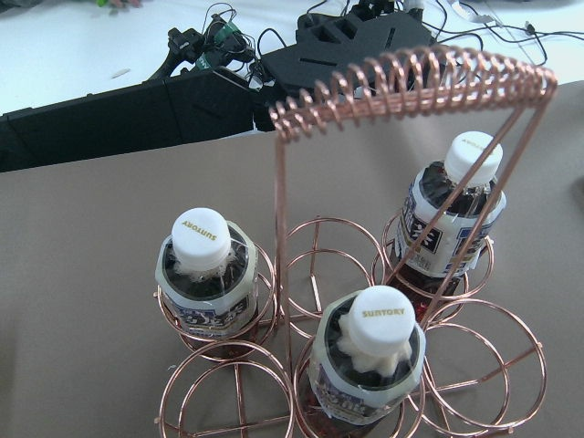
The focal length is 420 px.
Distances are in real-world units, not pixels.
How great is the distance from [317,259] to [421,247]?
0.164 meters

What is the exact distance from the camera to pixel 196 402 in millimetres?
380

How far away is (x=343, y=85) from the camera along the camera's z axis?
138 millimetres

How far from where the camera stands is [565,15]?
2.834 feet

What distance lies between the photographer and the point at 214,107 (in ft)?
1.893

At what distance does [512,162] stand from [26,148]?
1.808 ft

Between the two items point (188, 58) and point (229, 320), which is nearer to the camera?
point (229, 320)

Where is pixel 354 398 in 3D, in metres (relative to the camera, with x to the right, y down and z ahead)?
(0.032, 0.091, 0.219)

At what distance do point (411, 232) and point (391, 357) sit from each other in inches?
4.74

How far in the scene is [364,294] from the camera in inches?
8.08

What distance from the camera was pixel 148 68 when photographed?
761 mm

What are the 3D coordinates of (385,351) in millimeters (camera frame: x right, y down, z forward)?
(44, 62, 200)

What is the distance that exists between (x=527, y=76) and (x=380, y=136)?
0.420 metres

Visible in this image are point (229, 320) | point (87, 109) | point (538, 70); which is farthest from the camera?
point (87, 109)

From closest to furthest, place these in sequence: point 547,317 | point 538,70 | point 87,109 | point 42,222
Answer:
1. point 538,70
2. point 547,317
3. point 42,222
4. point 87,109

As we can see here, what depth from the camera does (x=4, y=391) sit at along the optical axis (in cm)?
38.1

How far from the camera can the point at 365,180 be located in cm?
51.1

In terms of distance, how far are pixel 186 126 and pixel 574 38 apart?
772 mm

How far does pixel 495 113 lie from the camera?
1.878 feet

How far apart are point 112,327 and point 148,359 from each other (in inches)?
1.99

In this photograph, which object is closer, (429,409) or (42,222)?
(429,409)

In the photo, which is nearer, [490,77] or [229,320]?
[490,77]

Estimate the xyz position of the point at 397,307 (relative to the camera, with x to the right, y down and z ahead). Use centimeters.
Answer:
(4.9, 4.1, 20.0)
